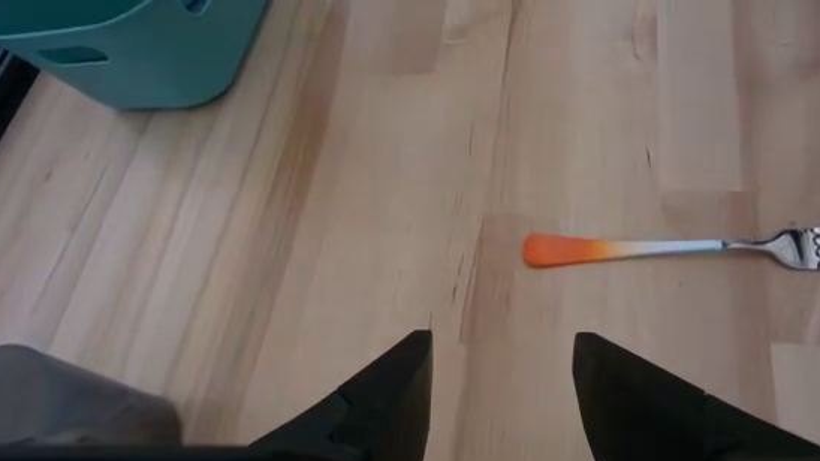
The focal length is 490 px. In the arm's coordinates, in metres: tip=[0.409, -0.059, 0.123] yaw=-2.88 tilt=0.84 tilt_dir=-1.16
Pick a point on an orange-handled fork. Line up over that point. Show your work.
Orange-handled fork: pixel (704, 249)
Spot straight below the gripper: (536, 442)
Error right in the picture ≈ 0.087 m
Error up in the picture ≈ 0.085 m
Picture right, in the arm's axes = (cos(yaw), sin(yaw)) = (cos(-2.88), sin(-2.88)) = (-0.966, -0.259)
Picture up, in the arm's axes = (-sin(yaw), cos(yaw)) = (0.259, -0.966)
Move = error right * picture right + error up * picture up = 0.087 * (-0.966, -0.259) + 0.085 * (0.259, -0.966) = (-0.062, -0.105) m
Goal = tip + move = (0.409, -0.059) + (-0.062, -0.105) = (0.347, -0.164) m
Distance to move = sqrt((-0.062)^2 + (-0.105)^2) = 0.122 m
Lined up before moving (within 0.02 m)? 0.122 >= 0.02, so no
